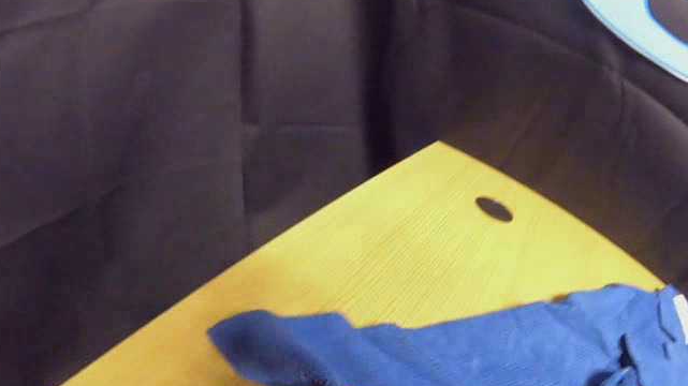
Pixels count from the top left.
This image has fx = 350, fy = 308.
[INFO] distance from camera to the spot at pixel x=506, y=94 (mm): 435
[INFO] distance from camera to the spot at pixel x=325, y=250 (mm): 308
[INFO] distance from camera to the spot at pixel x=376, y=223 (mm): 359
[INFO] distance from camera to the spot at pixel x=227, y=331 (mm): 198
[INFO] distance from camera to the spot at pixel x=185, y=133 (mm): 472
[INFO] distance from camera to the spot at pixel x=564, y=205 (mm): 456
